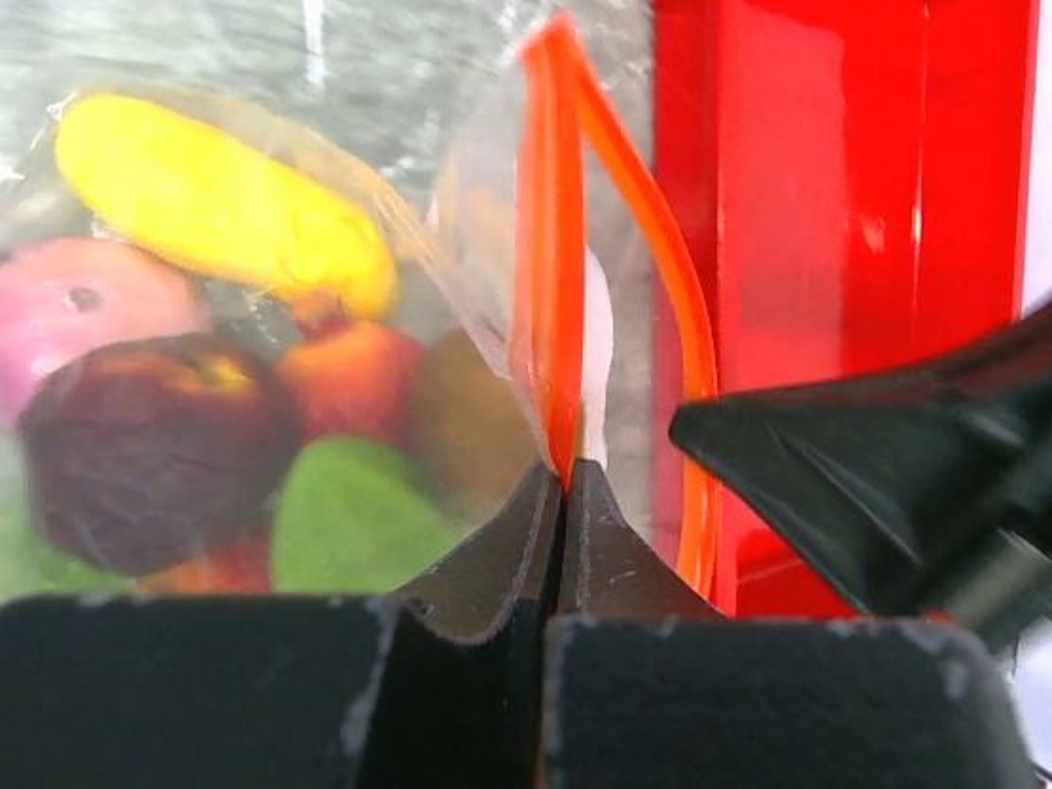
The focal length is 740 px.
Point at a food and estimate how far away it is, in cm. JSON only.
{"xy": [157, 441], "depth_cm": 28.9}
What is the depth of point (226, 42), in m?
0.294
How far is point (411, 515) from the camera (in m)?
0.286
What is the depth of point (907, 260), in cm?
55.9
